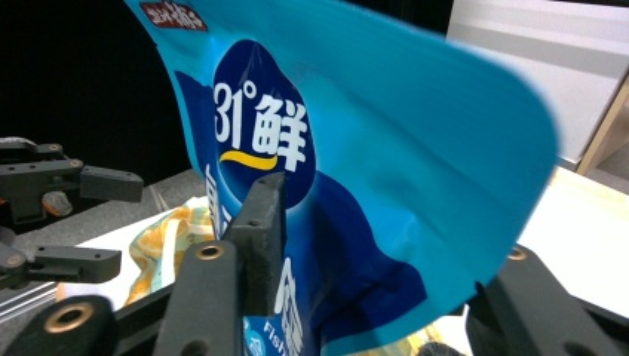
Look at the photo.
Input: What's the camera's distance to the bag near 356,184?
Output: 0.088 m
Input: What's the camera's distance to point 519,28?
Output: 1.203 m
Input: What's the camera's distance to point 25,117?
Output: 0.958 m
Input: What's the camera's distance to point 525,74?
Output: 1.250 m
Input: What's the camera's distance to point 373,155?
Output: 0.079 m
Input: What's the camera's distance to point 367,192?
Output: 0.085 m
